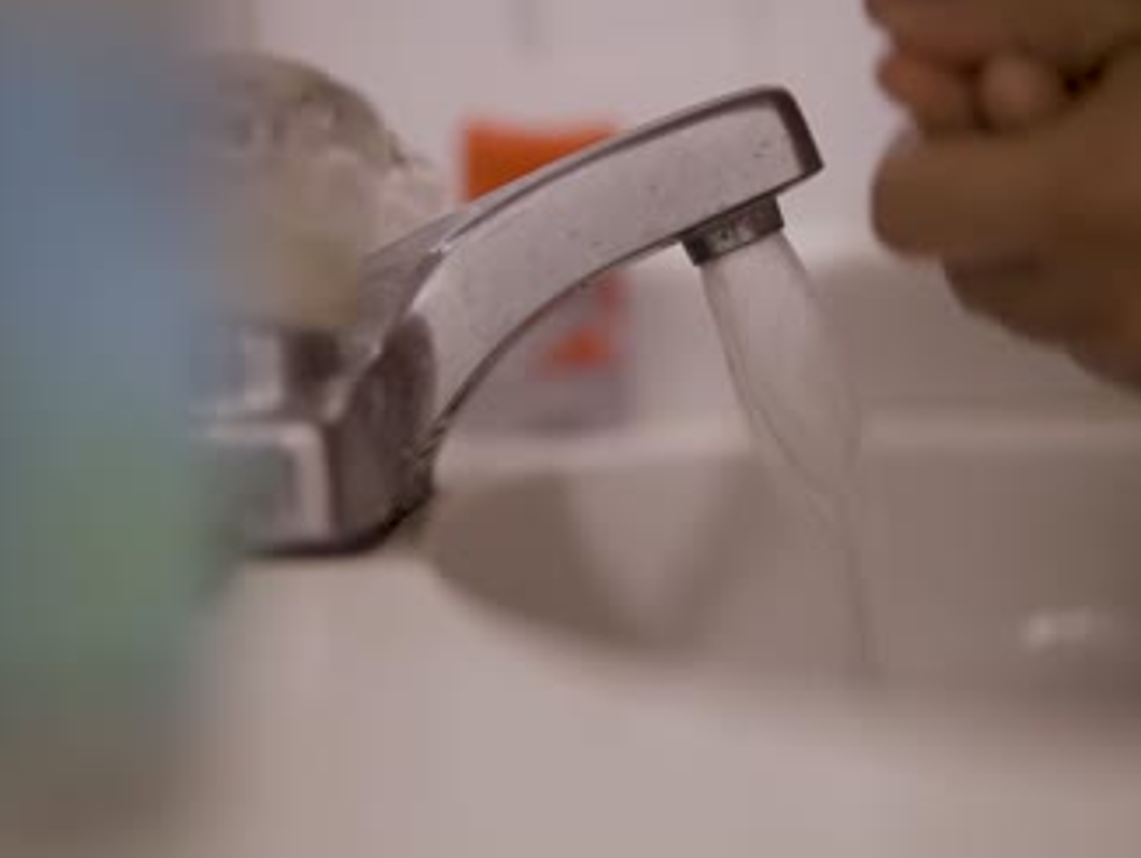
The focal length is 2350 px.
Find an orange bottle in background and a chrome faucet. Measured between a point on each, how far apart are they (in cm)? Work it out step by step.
Orange bottle in background: at (572, 327), depth ≈ 65.4 cm
Chrome faucet: at (470, 306), depth ≈ 49.9 cm
Gap across the image ≈ 1.9 cm
Depth gap = 65.4 - 49.9 = 15.5 cm
Distance = √(gap across the image² + depth gap²) = √(1.9² + 15.5²) = 15.6 cm
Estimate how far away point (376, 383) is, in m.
0.489
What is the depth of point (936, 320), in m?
0.661
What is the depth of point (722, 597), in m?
0.615
